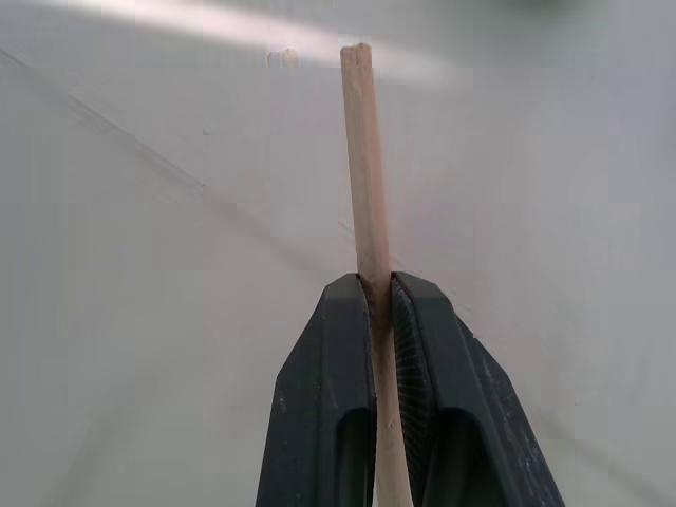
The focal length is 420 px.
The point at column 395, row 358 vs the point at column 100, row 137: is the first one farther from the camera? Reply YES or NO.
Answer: NO
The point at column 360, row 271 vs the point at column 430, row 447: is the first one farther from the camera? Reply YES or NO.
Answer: YES
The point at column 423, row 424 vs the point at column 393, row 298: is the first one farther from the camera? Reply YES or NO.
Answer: NO
